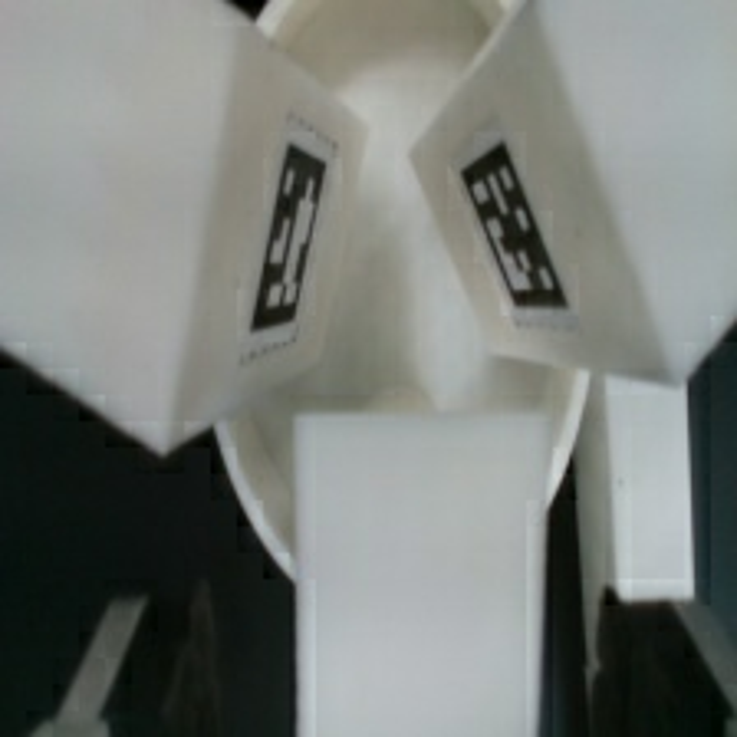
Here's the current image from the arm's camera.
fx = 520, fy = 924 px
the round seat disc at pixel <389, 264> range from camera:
15 cm
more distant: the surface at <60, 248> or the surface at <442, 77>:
the surface at <442, 77>
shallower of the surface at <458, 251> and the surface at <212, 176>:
the surface at <212, 176>
